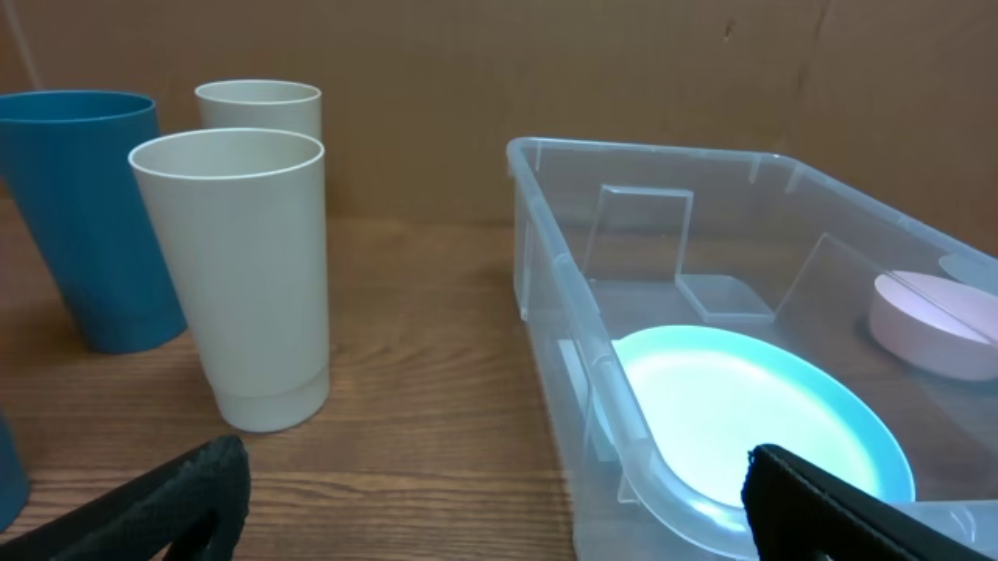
Input: After turning the image 90 degrees clockwise, is the separate blue cup at <70, 131> above or below the white cup at <230, 179>?
Output: above
Input: If the white cup at <230, 179> were pushed sideways until it fit snugly against the separate blue cup at <70, 131>, which way would it travel in the photo, right or left?
Output: left
